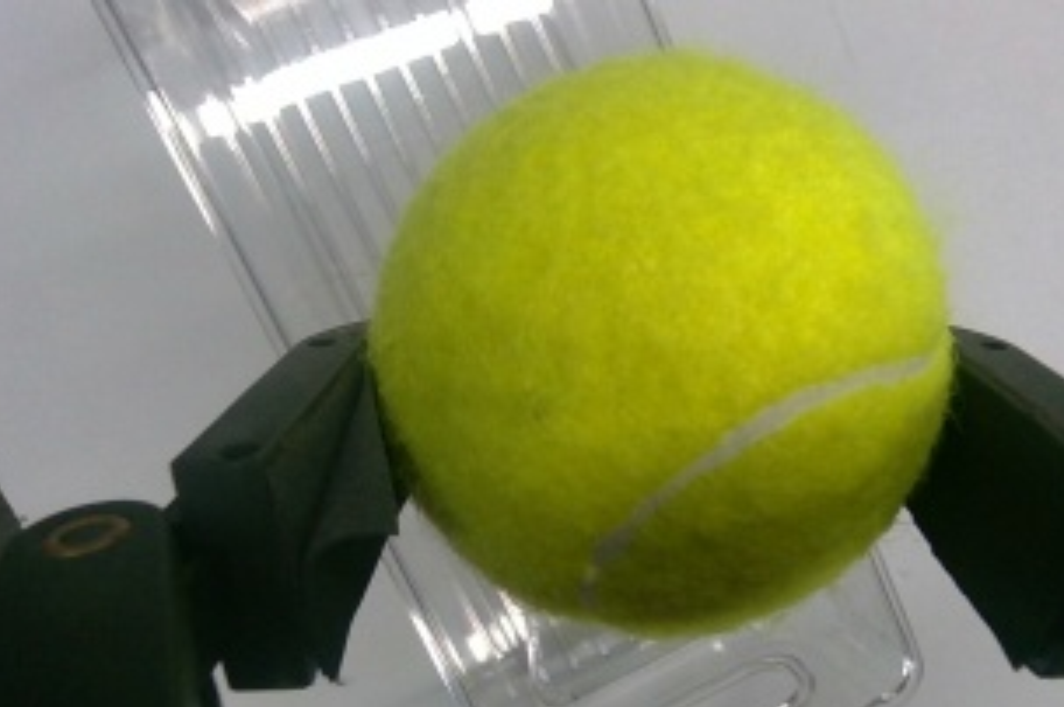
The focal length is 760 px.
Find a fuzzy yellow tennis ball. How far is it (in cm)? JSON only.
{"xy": [659, 341], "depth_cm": 5.8}
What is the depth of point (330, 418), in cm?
8.4
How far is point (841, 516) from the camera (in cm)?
6.7
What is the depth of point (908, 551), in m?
0.259
